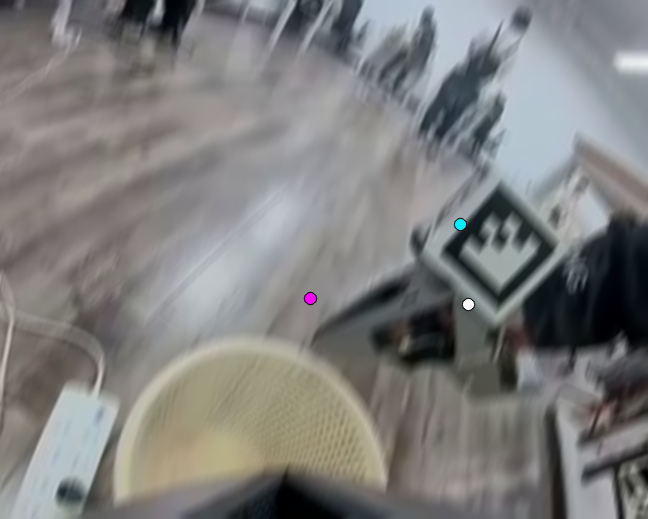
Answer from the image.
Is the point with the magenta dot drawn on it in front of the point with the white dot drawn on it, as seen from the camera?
No.
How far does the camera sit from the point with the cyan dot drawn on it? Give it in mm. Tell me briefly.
Approximately 176 millimeters.
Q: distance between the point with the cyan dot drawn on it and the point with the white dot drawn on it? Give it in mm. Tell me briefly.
Just about 51 millimeters.
